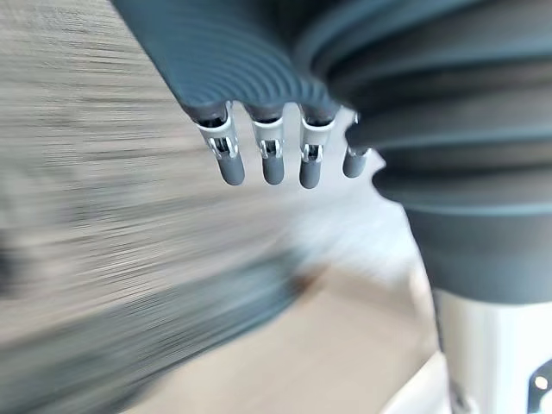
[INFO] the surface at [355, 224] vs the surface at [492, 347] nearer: the surface at [492, 347]
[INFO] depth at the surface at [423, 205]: 66 mm
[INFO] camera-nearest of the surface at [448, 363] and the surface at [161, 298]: the surface at [448, 363]
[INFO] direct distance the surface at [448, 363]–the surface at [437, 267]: 42 mm
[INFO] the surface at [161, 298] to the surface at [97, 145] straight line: 365 mm
